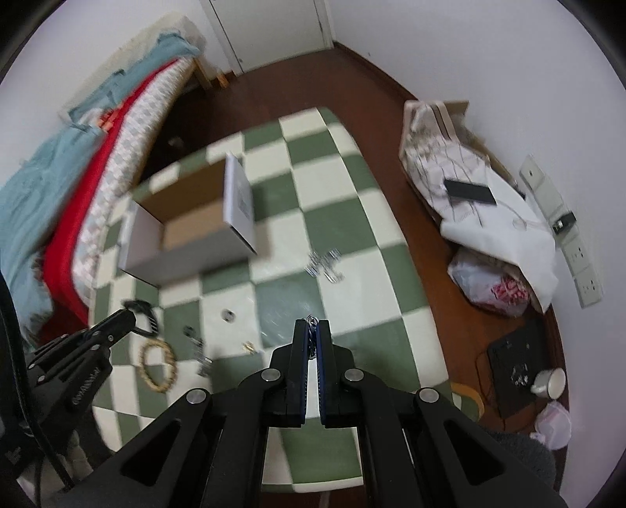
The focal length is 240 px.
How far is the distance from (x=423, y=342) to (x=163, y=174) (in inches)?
21.70

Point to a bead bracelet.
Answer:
(156,365)

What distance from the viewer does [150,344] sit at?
27.3 centimetres

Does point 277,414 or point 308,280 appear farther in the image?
point 308,280

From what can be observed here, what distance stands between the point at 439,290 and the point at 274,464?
62.6cm

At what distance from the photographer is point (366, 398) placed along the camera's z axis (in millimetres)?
62

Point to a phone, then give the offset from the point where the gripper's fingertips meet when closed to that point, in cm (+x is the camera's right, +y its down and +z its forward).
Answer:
(469, 192), offset (41.6, -23.1, 38.8)

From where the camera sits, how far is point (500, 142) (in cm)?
50.7

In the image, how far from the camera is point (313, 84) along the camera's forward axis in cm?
123.5

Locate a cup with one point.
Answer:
(548,381)

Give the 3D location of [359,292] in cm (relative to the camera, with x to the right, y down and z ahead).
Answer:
(5.0, 2.8, 24.9)

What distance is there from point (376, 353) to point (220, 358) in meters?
0.173

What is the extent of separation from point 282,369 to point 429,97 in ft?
3.874

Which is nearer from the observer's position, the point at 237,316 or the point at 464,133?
the point at 237,316

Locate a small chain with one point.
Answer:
(201, 358)

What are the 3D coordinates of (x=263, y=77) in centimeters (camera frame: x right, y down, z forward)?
(-38.3, -148.9, 144.6)

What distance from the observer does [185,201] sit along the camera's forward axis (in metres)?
0.324

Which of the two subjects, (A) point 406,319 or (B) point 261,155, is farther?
(B) point 261,155

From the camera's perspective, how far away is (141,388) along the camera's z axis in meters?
0.251

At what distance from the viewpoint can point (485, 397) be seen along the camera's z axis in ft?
1.574

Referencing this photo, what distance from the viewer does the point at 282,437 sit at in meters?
0.204
